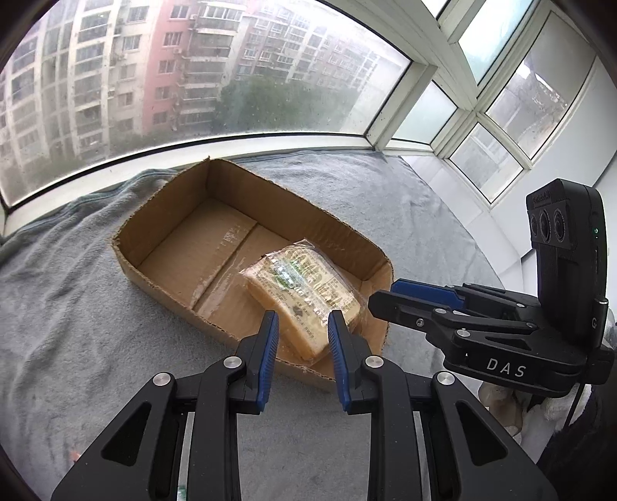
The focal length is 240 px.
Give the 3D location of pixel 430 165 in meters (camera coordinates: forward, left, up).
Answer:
(0.839, -0.532, 0.382)

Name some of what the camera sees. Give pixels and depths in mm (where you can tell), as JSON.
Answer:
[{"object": "window", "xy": [192, 70]}, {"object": "cardboard box", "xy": [161, 215], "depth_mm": 212}, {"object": "grey blanket", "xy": [58, 328]}]

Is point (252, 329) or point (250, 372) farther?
point (252, 329)

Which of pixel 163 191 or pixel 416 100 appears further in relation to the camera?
pixel 416 100

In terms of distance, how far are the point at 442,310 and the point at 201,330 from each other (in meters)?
0.197

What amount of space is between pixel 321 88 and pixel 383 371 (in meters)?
0.479

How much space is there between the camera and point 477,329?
8.9cm

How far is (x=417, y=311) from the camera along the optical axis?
0.395ft

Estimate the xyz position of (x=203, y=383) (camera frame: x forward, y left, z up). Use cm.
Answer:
(6.3, 3.2, -4.1)

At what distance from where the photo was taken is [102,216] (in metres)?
0.207

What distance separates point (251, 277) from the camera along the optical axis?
8.52 inches

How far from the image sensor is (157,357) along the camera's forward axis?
6.68 inches

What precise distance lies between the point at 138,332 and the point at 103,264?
0.088 meters

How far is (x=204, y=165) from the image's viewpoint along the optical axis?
0.804 feet

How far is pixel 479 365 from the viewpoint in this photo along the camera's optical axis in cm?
7.4

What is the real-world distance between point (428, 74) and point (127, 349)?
2.536 feet

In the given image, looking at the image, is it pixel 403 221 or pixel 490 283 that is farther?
pixel 490 283

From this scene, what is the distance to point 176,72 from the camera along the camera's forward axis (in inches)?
7.91
